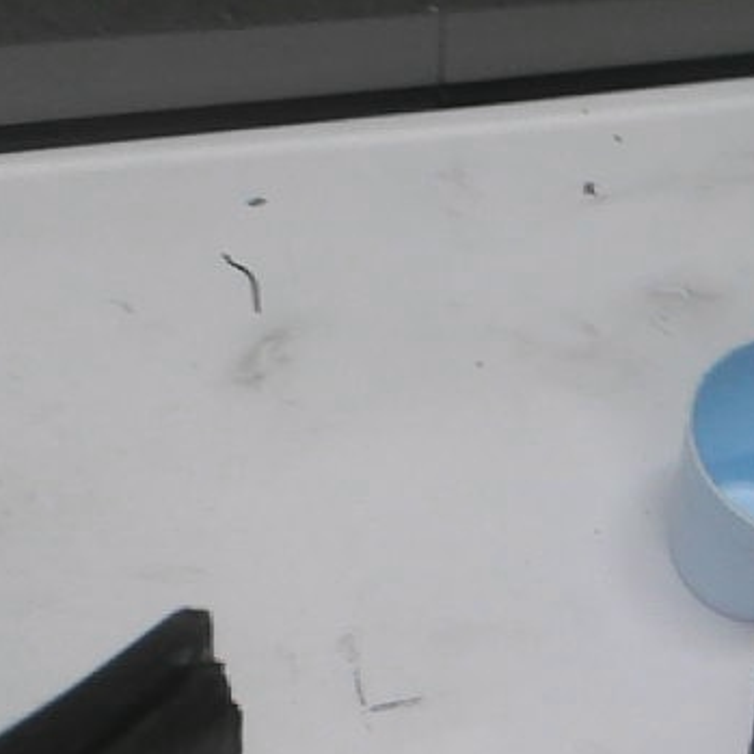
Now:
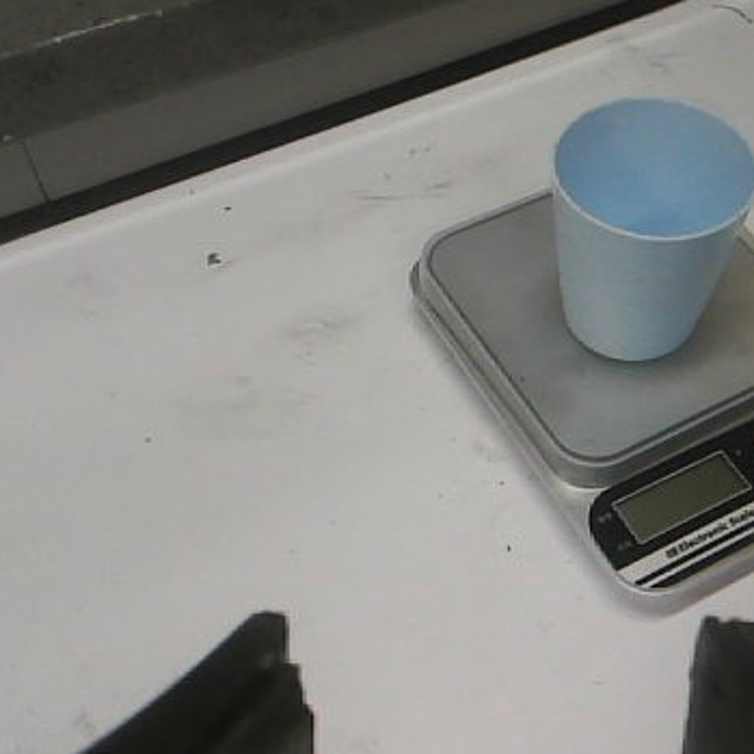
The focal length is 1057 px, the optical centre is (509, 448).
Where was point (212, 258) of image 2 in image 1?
[590, 187]
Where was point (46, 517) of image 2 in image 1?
[363, 412]
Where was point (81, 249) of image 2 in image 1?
[460, 142]
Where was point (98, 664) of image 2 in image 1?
[378, 583]
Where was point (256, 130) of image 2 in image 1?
[668, 61]
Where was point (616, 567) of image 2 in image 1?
out of view
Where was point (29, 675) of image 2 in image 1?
[310, 571]
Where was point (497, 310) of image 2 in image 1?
out of view
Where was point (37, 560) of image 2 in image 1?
[345, 455]
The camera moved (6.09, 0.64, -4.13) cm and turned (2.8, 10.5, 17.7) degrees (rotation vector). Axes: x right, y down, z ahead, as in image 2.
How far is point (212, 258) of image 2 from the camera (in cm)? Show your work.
Same point in image 1: (590, 187)
Lens distortion: small
Corrected for the turn = (590, 187) rotated by (-2.8, -10.5, -17.7) degrees = (323, 256)
Disparity in x = 323 - 212 = 111 px
Pixels from centre = 323 - 509 = -186 px
Depth = (focal length × move right - pixels from centre × move ahead) / disparity = (1057 × 6.09 - (-186) × (-4.13)) / 111 = (6437.13 - 768.18) / 111 = 5668.95 / 111 = 51.1 cm
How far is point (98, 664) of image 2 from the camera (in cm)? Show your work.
Same point in image 1: (378, 583)
Lens distortion: small
Corrected for the turn = (378, 583) rotated by (-2.8, -10.5, -17.7) degrees = (234, 707)
Disparity in x = 234 - 98 = 136 px
Pixels from centre = 234 - 509 = -275 px
Depth = (focal length × move right - pixels from centre × move ahead) / disparity = (1057 × 6.09 - (-275) × (-4.13)) / 136 = (6437.13 - 1135.75) / 136 = 5301.38 / 136 = 39.0 cm
